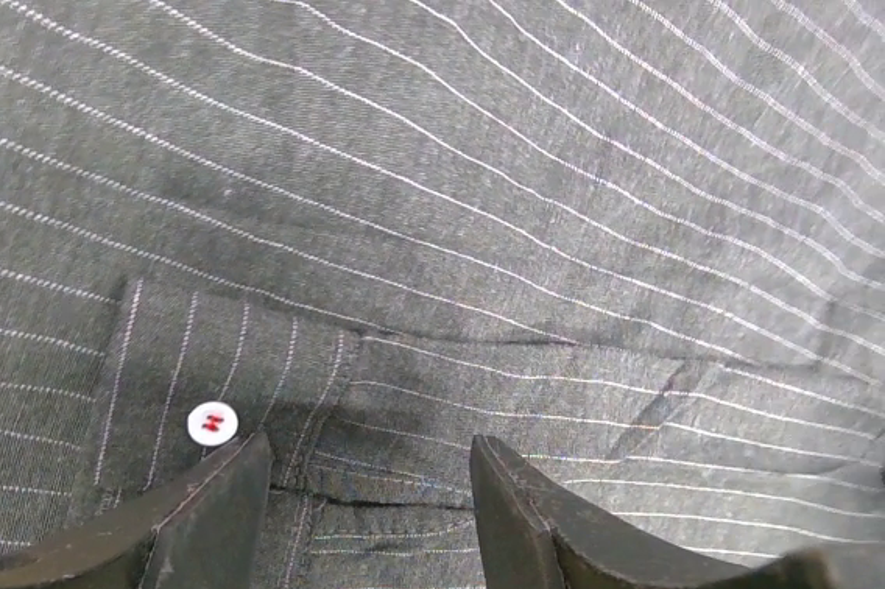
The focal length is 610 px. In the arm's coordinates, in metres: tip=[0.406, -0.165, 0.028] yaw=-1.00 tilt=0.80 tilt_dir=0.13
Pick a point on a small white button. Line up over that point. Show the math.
Small white button: at (211, 419)
Going straight down, the gripper lands at: (350, 436)
Gap right in the picture ≈ -0.035 m
Gap up in the picture ≈ 0.008 m
Picture right, in the arm's axes = (cos(yaw), sin(yaw)) = (cos(-1.00), sin(-1.00)) = (0.540, -0.841)
Picture up, in the arm's axes = (-sin(yaw), cos(yaw)) = (0.841, 0.540)
Move = gap right × picture right + gap up × picture up = -0.035 × (0.540, -0.841) + 0.008 × (0.841, 0.540) = (-0.012, 0.034) m
Target = tip + move = (0.406, -0.165) + (-0.012, 0.034) = (0.394, -0.131) m
Length of the move = √((-0.012)² + 0.034²) = 0.036 m
Lined up before the move (within 0.02 m)? 0.036 ≥ 0.02, so no
